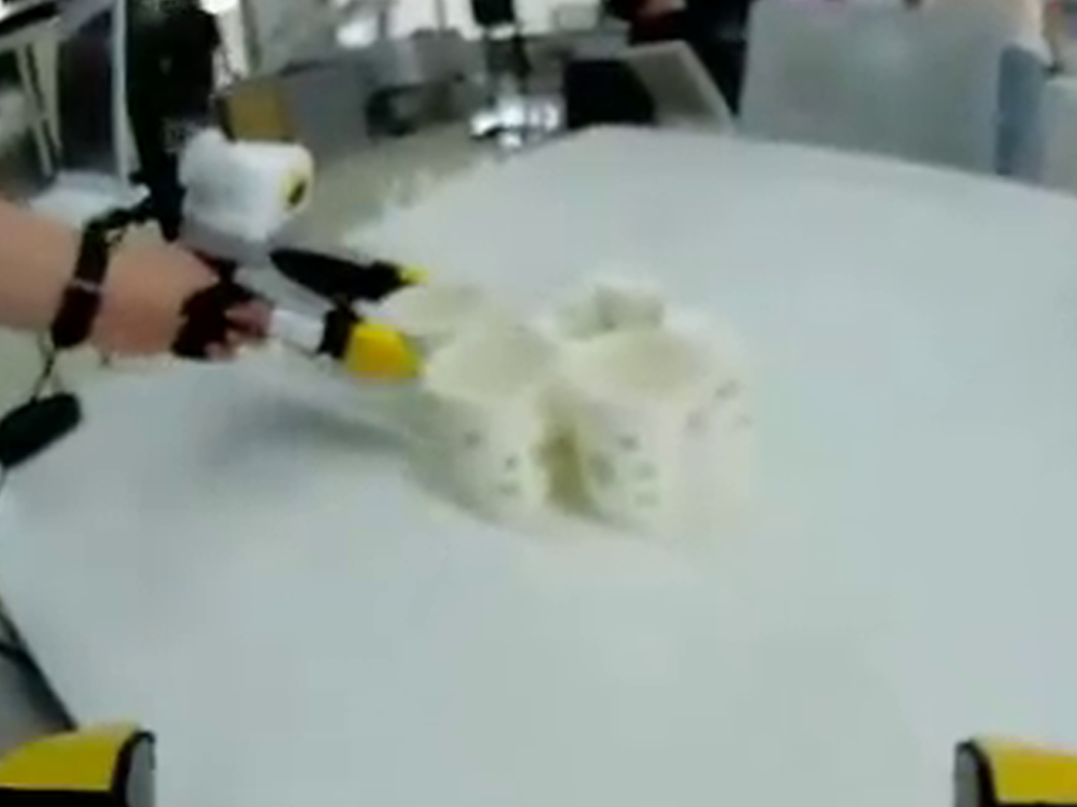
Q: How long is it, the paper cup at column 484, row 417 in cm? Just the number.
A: 10.8
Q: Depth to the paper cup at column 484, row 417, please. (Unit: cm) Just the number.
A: 35.7
